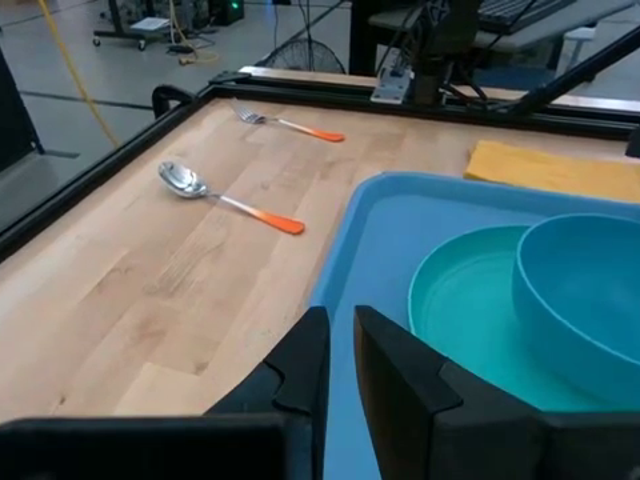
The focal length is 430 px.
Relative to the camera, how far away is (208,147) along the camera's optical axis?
616 millimetres

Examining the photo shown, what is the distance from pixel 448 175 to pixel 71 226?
45.6cm

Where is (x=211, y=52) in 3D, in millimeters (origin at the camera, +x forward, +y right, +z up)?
(3990, -1023, 1756)

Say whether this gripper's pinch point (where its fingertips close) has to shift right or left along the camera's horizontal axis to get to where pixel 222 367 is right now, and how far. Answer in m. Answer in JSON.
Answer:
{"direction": "left", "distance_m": 0.079}

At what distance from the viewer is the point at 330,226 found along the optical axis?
0.471 meters

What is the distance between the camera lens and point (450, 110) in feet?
2.264

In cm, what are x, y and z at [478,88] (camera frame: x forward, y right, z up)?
(71.1, 25.4, 24.4)

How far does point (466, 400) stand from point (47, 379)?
1.140ft

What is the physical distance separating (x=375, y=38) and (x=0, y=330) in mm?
974

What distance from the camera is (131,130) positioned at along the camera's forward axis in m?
2.705

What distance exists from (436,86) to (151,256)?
50.7 cm

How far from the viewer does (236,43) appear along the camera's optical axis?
4243 mm

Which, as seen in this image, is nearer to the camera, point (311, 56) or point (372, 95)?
point (372, 95)

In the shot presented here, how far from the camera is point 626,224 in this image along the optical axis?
0.333m

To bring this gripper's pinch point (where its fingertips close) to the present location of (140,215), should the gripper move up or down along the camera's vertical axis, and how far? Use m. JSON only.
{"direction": "up", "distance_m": 0.048}

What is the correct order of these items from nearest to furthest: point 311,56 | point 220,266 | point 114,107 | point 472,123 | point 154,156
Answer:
point 220,266 → point 154,156 → point 472,123 → point 311,56 → point 114,107

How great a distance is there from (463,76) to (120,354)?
65.0cm

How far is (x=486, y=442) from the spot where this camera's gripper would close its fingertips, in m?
0.065

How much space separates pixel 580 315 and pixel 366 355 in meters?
0.316

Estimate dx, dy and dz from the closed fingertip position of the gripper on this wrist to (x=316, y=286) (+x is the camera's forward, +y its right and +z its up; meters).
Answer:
(0.257, -0.007, -0.019)

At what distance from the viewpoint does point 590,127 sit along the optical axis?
64.6 cm

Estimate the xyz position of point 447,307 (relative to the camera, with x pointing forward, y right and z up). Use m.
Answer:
(0.365, 0.105, -0.056)

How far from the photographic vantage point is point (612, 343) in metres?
0.328

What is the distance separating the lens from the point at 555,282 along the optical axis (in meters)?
0.346

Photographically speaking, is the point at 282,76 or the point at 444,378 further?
the point at 282,76

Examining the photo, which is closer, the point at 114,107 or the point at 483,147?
the point at 483,147

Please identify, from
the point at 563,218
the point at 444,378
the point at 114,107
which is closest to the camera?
the point at 444,378
